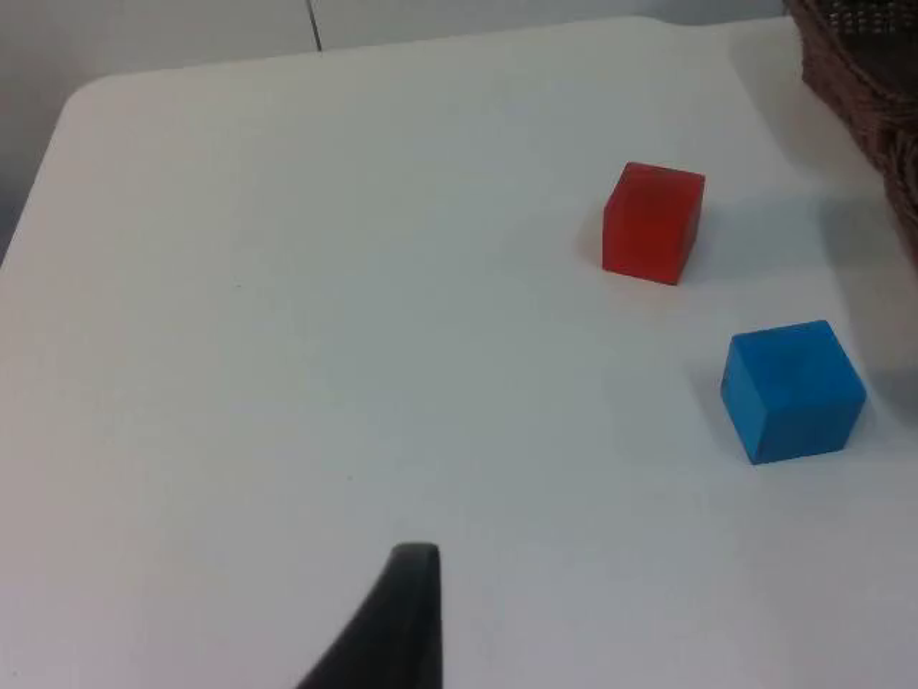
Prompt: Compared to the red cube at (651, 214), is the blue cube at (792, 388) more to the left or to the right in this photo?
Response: right

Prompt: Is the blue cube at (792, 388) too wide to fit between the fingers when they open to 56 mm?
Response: Yep

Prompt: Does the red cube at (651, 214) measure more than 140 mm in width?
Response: Nope

